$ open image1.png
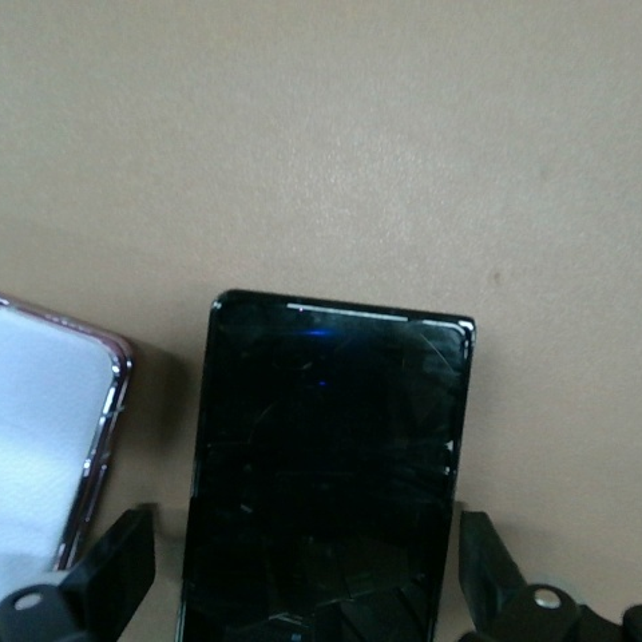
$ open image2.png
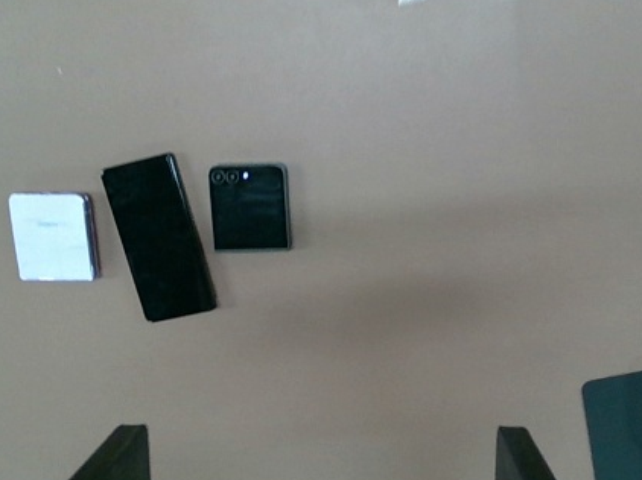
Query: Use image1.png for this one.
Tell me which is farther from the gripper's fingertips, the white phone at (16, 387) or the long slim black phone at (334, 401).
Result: the white phone
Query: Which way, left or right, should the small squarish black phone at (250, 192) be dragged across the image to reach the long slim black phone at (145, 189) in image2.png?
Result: left
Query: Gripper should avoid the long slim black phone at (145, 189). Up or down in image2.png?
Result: down
